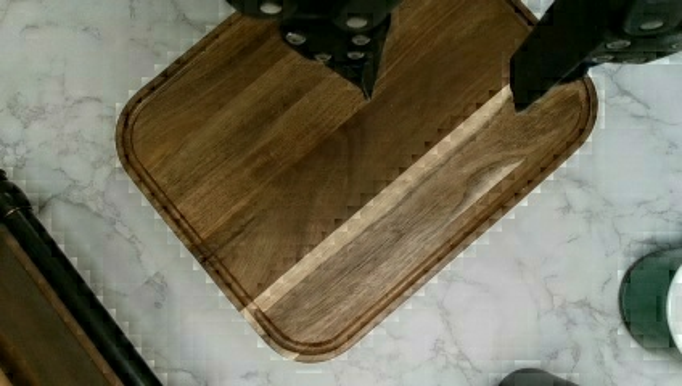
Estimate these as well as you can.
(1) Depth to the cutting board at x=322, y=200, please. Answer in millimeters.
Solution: 463 mm
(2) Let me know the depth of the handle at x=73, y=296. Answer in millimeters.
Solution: 385 mm
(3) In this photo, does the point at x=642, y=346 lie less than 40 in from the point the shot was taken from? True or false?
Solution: true
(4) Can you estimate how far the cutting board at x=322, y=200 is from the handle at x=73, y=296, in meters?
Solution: 0.217 m
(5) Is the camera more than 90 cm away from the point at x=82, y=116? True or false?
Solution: false
